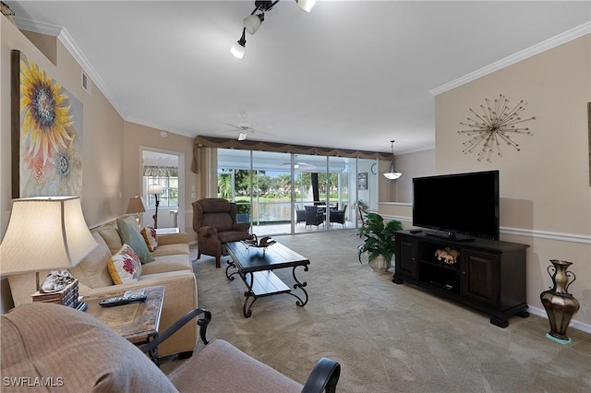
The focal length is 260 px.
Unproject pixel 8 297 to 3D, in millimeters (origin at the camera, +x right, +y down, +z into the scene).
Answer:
(-1628, 574, 1470)

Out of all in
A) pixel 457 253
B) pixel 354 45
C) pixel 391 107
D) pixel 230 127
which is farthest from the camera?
pixel 230 127

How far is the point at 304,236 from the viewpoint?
7.09 metres

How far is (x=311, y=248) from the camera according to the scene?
5.61 m

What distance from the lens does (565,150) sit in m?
2.34

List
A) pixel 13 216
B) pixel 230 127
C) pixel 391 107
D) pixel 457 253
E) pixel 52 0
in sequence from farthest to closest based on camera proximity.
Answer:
pixel 230 127, pixel 391 107, pixel 457 253, pixel 52 0, pixel 13 216

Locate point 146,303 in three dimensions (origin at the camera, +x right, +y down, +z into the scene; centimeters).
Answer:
(-88, 63, 152)

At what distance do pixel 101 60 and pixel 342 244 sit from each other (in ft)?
17.2

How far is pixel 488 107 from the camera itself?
290 cm

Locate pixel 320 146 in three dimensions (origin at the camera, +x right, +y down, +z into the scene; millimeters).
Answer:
(734, -1455, 7484)

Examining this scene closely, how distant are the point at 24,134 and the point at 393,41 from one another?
279 cm

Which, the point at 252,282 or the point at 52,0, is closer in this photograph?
the point at 52,0

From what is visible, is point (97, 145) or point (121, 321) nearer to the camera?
point (121, 321)

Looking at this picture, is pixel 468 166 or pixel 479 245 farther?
pixel 468 166

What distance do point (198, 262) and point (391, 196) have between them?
6.58 meters

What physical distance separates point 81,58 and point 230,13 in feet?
5.56

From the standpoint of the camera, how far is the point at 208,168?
20.0 feet

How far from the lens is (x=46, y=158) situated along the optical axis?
183cm

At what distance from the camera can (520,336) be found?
216cm

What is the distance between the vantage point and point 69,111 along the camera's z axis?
86.8 inches

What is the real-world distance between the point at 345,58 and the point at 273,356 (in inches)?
108

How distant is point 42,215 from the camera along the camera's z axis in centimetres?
116

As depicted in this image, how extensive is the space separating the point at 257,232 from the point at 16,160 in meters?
6.13
